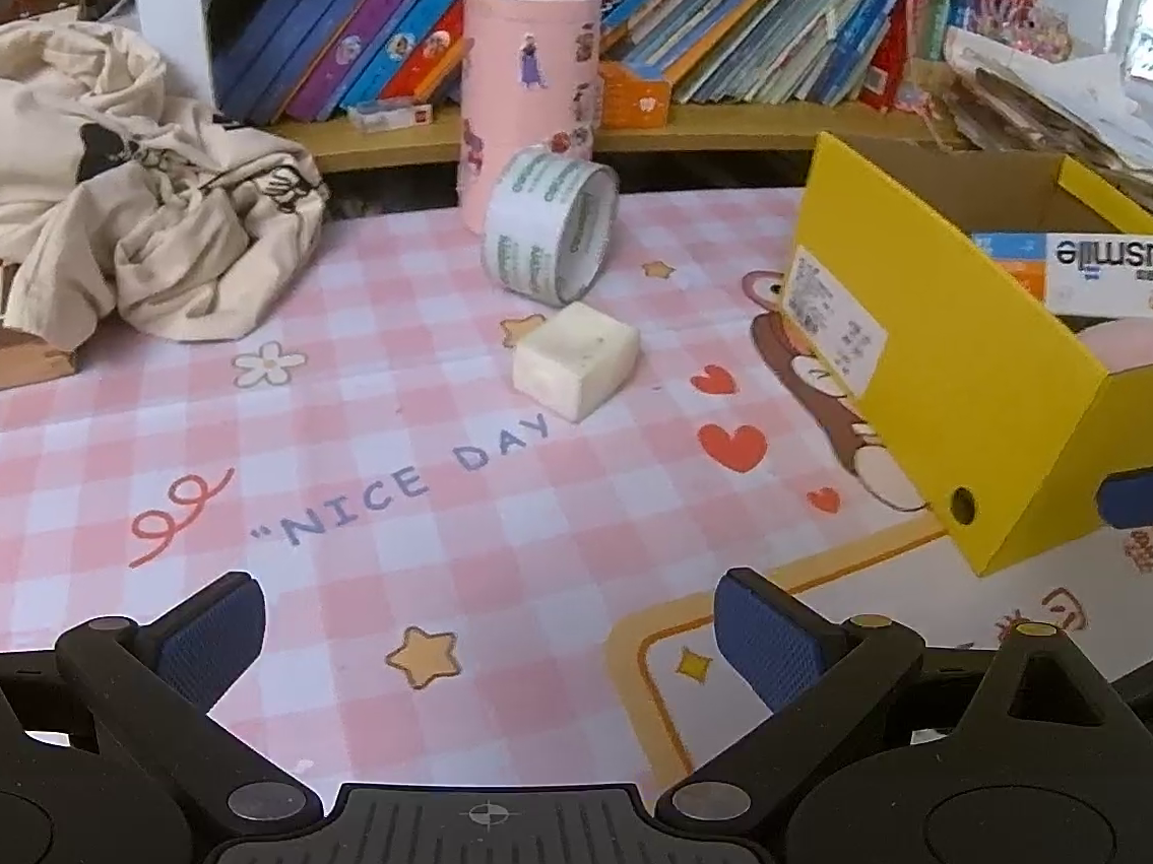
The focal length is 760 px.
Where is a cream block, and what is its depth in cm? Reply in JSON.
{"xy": [577, 361], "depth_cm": 34.7}
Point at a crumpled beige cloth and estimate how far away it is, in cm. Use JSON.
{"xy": [135, 204], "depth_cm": 36.9}
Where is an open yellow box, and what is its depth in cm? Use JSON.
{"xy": [988, 407], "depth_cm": 27.3}
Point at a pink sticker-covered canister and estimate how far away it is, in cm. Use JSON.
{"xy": [531, 72], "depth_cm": 40.6}
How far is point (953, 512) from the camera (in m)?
0.300
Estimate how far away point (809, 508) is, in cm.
31.7
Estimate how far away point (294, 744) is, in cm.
23.1
